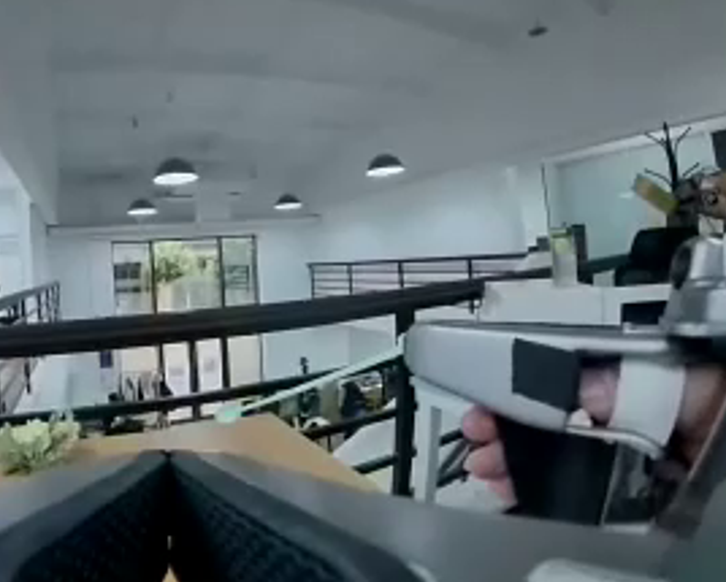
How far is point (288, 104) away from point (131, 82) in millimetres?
2544

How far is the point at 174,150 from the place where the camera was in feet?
22.134

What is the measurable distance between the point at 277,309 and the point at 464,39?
5.398 meters

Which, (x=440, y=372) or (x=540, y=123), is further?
(x=540, y=123)

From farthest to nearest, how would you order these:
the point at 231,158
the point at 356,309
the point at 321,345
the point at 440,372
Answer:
1. the point at 321,345
2. the point at 231,158
3. the point at 356,309
4. the point at 440,372

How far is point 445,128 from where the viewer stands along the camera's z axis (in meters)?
6.668

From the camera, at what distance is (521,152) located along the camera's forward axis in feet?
20.762

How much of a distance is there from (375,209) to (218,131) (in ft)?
10.393

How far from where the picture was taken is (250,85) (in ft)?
17.139

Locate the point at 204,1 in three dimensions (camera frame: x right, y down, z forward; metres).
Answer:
(-1.295, -2.853, 3.243)

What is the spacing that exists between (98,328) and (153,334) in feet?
0.467

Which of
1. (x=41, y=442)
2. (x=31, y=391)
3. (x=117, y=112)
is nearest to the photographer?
(x=41, y=442)

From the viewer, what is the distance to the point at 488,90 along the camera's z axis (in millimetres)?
6250

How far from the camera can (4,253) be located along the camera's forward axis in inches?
153.26

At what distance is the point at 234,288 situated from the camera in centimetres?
725.7

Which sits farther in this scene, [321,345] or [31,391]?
[321,345]

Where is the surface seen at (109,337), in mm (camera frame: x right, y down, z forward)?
(-607, 127, 871)

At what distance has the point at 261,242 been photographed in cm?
764.1

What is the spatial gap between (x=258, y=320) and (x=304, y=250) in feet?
23.639

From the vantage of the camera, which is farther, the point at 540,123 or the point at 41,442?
the point at 540,123

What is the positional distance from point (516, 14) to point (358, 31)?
1934 millimetres

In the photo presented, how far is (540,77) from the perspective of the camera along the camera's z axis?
5877 mm

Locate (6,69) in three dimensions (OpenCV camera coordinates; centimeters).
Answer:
(-188.7, -131.2, 149.9)
